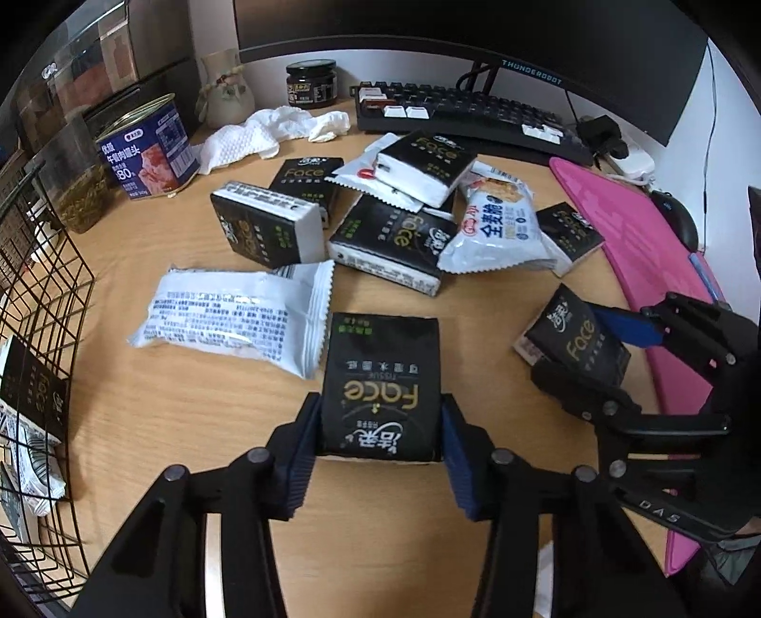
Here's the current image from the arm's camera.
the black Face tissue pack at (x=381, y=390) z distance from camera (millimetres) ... 108
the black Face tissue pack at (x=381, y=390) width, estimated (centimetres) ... 5
